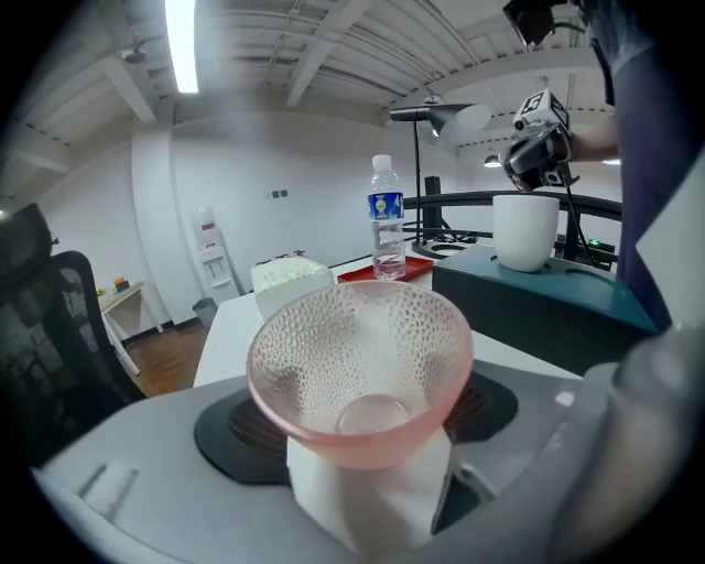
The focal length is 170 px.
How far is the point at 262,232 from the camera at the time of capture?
2.06 metres

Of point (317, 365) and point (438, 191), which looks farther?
point (438, 191)

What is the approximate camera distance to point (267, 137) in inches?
67.28

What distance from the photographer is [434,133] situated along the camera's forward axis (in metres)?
2.88

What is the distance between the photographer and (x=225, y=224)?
176.9 centimetres

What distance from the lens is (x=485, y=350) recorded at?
13.7cm

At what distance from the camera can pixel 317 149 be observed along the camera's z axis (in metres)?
2.11

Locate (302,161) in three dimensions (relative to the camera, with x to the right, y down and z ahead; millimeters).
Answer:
(-795, -1686, 2066)

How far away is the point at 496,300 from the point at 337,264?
107.06 inches

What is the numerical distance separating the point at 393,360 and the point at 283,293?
12.8 centimetres

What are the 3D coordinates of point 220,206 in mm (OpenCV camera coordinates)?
(-1741, -908, 1683)

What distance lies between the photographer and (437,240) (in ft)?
1.87

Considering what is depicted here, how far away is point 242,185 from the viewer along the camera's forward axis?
1763 mm

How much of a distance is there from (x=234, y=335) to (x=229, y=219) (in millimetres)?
2311

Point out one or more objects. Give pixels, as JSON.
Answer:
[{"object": "pink dimpled glass cup", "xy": [358, 353]}]

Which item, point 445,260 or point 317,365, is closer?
point 317,365

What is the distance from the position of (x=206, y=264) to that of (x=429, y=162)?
445.3cm
